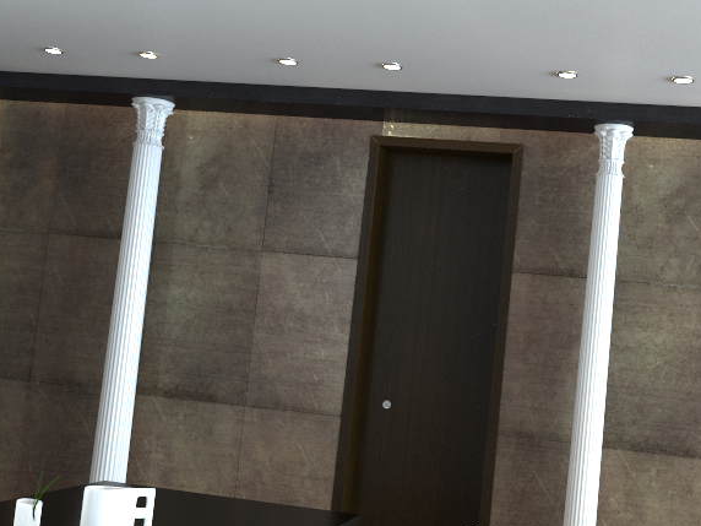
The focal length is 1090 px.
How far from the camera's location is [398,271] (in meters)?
7.11

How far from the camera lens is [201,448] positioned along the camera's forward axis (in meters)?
7.07

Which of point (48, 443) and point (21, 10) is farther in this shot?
point (48, 443)

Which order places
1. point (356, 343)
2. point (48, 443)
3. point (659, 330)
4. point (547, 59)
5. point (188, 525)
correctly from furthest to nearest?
point (48, 443)
point (356, 343)
point (659, 330)
point (547, 59)
point (188, 525)

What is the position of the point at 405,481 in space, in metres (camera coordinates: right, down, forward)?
(0.35, 1.40, 6.96)

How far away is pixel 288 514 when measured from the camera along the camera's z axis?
14.7 ft

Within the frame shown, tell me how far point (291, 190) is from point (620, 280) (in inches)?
85.8

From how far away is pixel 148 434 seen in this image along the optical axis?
23.5 feet

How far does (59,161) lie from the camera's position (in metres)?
7.52

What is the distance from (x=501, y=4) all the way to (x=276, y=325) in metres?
2.98

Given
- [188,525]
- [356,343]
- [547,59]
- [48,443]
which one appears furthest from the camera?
[48,443]

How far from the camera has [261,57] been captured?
6.10 metres

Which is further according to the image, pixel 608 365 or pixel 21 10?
pixel 608 365

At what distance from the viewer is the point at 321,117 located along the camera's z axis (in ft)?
23.0

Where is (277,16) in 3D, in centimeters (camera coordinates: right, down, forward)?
(-35, -120, 530)

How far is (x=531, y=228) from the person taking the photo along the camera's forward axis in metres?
6.69

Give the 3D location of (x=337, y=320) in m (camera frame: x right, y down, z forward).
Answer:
(-0.08, 0.37, 6.93)

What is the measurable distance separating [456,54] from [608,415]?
2391 millimetres

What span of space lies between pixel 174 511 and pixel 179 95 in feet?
10.9

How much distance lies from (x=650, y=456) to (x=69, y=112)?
4.45m

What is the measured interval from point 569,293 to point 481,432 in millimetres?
1060

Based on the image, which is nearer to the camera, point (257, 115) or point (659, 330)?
point (659, 330)

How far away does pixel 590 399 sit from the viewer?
6.20 m
